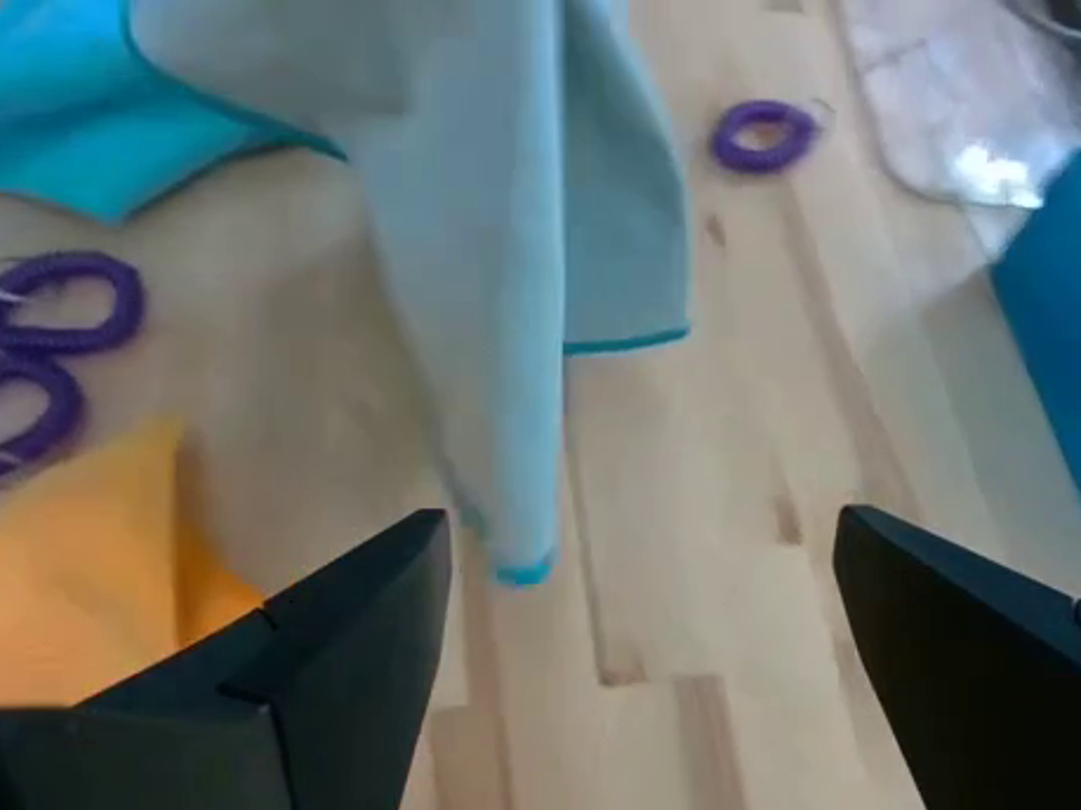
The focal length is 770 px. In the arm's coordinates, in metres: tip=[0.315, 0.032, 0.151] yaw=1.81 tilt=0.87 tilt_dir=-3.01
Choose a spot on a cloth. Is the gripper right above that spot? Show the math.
Cloth: pixel (69, 587)
Spot straight below the gripper: (556, 712)
Error right in the picture: about -0.114 m
Error up in the picture: about 0.009 m
Picture right, in the arm's axes = (cos(yaw), sin(yaw)) = (cos(1.81), sin(1.81)) = (-0.237, 0.972)
Picture up, in the arm's axes = (-sin(yaw), cos(yaw)) = (-0.972, -0.237)
Move = error right * picture right + error up * picture up = -0.114 * (-0.237, 0.972) + 0.009 * (-0.972, -0.237) = (0.018, -0.113) m
Goal = tip + move = (0.315, 0.032) + (0.018, -0.113) = (0.333, -0.081) m
Distance to move = sqrt(0.018^2 + (-0.113)^2) = 0.114 m
Lined up (within 0.02 m)? 0.114 >= 0.02, so no
